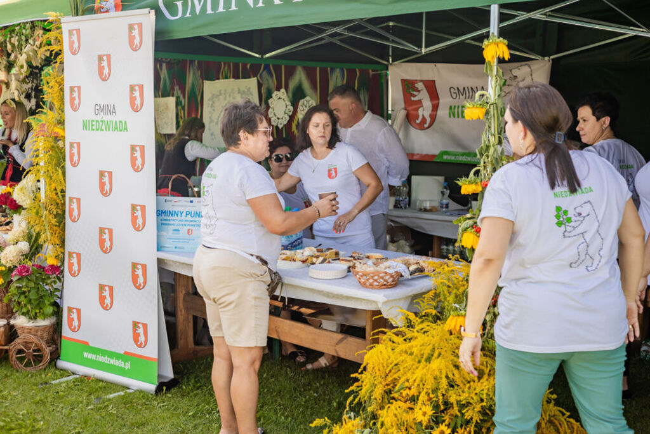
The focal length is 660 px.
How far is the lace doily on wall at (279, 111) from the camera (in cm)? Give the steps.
Endpoints: (280, 89), (280, 128)
Physical span ≈ 38.8 cm
Span in the image = 128 - 89 = 39 px
Depth = focal length × physical span / span in the image = 660 × 38.8 / 39 = 656.6 cm
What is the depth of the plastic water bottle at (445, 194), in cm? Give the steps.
Endpoints: (445, 181), (444, 211)
Physical span ≈ 27.6 cm
Span in the image = √((445 - 444)² + (211 - 181)²) = 30 px
Depth = focal length × physical span / span in the image = 660 × 27.6 / 30 = 607.2 cm
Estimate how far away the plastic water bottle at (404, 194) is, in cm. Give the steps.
Endpoints: (404, 180), (404, 208)
Physical span ≈ 26.3 cm
Span in the image = 208 - 180 = 28 px
Depth = focal length × physical span / span in the image = 660 × 26.3 / 28 = 619.9 cm
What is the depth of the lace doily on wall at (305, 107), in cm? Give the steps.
Endpoints: (314, 100), (297, 118)
Physical span ≈ 24.9 cm
Span in the image = √((314 - 297)² + (118 - 100)²) = 25 px
Depth = focal length × physical span / span in the image = 660 × 24.9 / 25 = 657.4 cm
